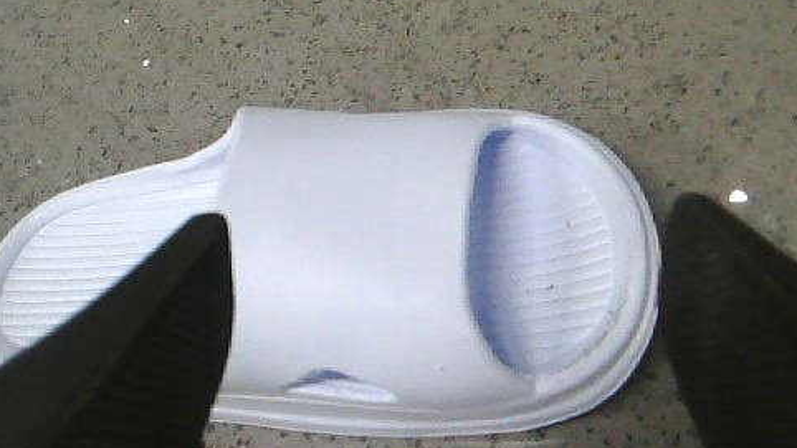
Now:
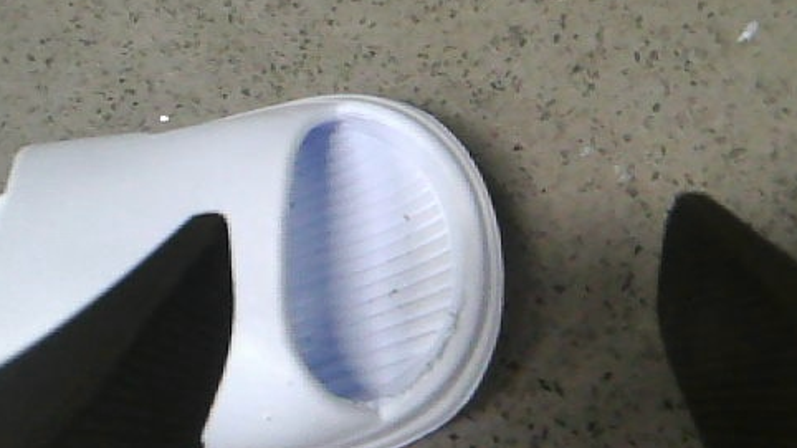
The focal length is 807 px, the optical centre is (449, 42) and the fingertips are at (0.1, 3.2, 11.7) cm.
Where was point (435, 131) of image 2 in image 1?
[604, 153]
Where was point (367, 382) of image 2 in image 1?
[524, 360]
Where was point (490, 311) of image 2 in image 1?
[646, 315]
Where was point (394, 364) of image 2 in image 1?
[550, 348]
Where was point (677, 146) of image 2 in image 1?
out of view
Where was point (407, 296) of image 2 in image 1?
[564, 293]
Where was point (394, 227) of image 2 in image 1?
[555, 231]
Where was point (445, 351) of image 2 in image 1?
[603, 340]
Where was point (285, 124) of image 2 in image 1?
[469, 125]
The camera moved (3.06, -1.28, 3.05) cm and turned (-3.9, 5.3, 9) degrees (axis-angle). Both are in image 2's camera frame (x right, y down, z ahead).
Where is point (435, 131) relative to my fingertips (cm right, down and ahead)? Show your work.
Same point in image 1: (604, 153)
Lens distortion: small
Corrected for the turn = (604, 153) rotated by (3.9, -5.3, -9) degrees = (538, 77)
Shift in x = 538 - 435 = 103 px
Pixels from centre = 538 - 449 = 89 px
Depth = (focal length * move right - pixels from centre * move ahead) / shift = (807 * 3.06 - 89 * 3.05) / 103 = (2469.42 - 271.45) / 103 = 2197.97 / 103 = 21.3 cm
Right of the camera = (x - centre x) * depth / focal length = (435 - 449) * 21.3 / 807 = -0.4 cm
Down from the camera = (y - centre y) * depth / focal length = (131 - 42) * 21.3 / 807 = 2.3 cm
Offset = (right, down, depth) - fingertips = (-0.4, 2.3, 21.3) - (0.1, 3.2, 11.7) = (-0.5, -0.9, 9.6) cm
Would closing now pinch that exact spot? no
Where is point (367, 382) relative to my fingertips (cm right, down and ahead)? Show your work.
Same point in image 1: (524, 360)
Lens distortion: small
Corrected for the turn = (524, 360) rotated by (3.9, -5.3, -9) degrees = (492, 287)
Shift in x = 492 - 367 = 125 px
Pixels from centre = 492 - 449 = 43 px
Depth = (focal length * move right - pixels from centre * move ahead) / shift = (807 * 3.06 - 43 * 3.05) / 125 = (2469.42 - 131.15) / 125 = 2338.27 / 125 = 18.7 cm
Right of the camera = (x - centre x) * depth / focal length = (367 - 449) * 18.7 / 807 = -1.9 cm
Down from the camera = (y - centre y) * depth / focal length = (382 - 42) * 18.7 / 807 = 7.9 cm
Offset = (right, down, depth) - fingertips = (-1.9, 7.9, 18.7) - (0.1, 3.2, 11.7) = (-2.0, 4.7, 7.0) cm
Would closing now pinch that exact spot? no
